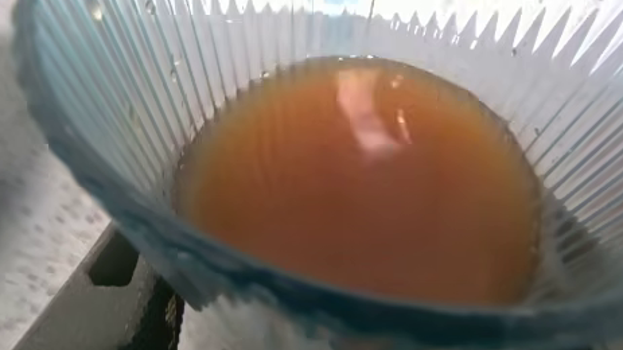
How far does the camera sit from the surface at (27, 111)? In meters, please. Approximately 0.202 meters.
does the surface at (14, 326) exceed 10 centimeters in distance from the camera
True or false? True
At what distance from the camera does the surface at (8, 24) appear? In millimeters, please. Around 239 millimeters.
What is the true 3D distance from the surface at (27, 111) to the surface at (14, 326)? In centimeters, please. The distance is about 10.5 centimeters.
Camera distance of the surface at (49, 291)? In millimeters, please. 154 millimeters or so.
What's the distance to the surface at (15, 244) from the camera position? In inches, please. Approximately 6.4 inches.
